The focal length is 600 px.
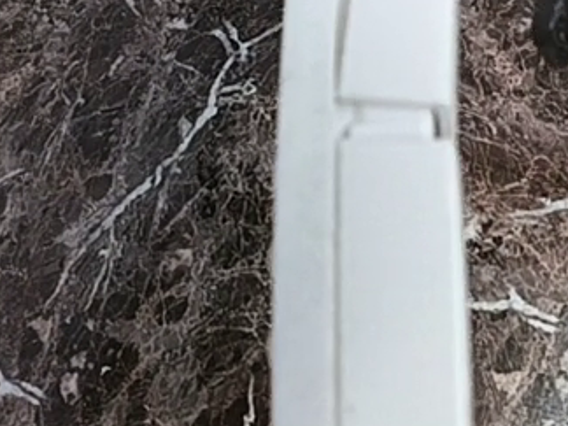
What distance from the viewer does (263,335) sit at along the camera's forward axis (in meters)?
0.29

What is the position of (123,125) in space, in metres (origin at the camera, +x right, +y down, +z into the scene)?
(-0.095, -0.051, 0.345)

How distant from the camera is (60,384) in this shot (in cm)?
29.8

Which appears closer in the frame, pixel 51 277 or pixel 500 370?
pixel 500 370

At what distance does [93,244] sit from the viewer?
0.32m

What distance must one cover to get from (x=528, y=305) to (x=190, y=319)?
171 mm

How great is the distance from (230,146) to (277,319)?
0.29 metres

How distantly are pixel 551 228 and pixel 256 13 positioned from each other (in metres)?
0.22

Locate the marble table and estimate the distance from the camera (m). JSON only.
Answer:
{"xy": [34, 305], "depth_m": 0.314}

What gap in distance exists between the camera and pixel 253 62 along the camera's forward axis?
349 millimetres

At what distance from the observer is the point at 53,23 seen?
0.38 meters

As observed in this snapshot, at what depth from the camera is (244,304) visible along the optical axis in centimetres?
30.1

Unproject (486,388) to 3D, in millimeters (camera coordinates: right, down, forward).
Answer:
(97, 86, 272)

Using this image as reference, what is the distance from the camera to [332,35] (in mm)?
51

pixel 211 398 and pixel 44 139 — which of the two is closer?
pixel 211 398

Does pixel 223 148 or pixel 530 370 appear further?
pixel 223 148

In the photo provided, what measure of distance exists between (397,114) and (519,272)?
0.27m

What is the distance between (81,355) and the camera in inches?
11.88
